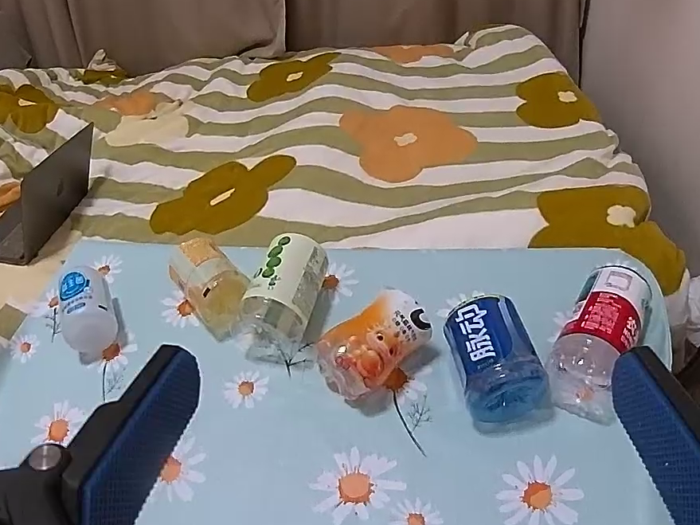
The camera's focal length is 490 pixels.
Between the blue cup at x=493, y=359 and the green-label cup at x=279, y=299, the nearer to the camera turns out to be the blue cup.
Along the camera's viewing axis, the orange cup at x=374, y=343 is 36.7cm out.
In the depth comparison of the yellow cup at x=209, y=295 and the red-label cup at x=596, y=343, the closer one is the red-label cup.
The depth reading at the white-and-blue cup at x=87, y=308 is 39.2cm.
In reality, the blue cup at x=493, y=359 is 5.9cm wide.
